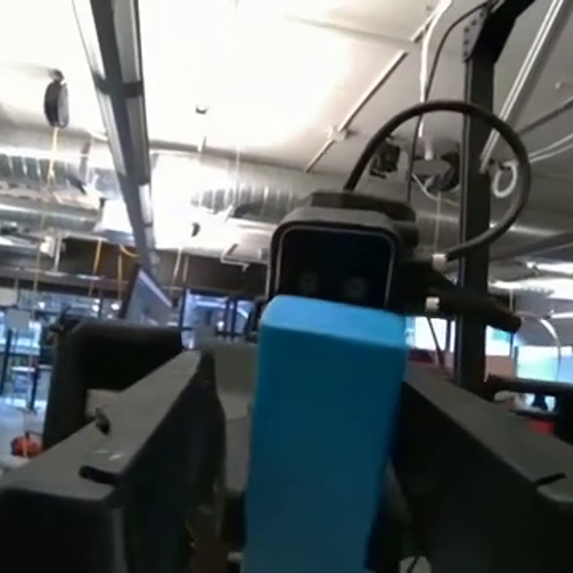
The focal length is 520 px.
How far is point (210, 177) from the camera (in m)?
4.387
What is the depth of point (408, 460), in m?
0.097
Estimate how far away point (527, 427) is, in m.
0.072
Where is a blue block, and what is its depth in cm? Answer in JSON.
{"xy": [331, 365], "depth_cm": 8.8}
